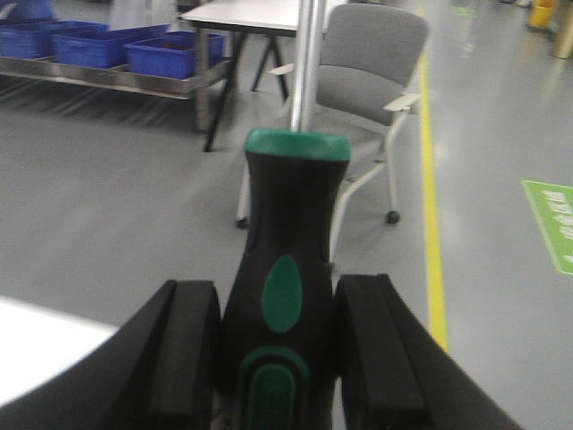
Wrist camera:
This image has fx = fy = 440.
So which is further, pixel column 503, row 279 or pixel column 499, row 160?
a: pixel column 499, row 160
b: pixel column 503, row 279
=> a
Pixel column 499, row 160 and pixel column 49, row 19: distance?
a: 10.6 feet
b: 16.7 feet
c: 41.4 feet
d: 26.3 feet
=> a
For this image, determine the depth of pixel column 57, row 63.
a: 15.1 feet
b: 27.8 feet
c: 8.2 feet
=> c
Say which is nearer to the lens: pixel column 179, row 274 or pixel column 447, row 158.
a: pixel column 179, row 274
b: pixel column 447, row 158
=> a
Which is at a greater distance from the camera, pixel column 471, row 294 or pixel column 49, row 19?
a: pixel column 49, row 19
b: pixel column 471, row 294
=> a
